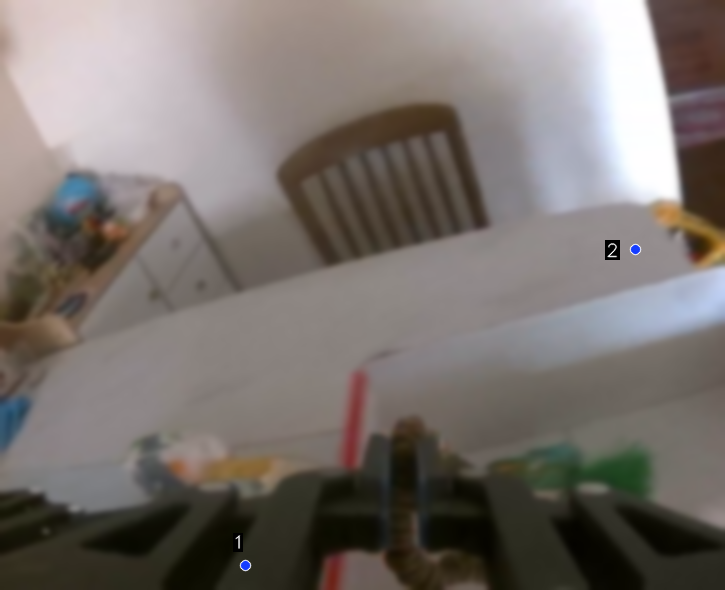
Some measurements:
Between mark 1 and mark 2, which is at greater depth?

Mark 2.

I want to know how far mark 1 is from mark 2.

55.2 cm.

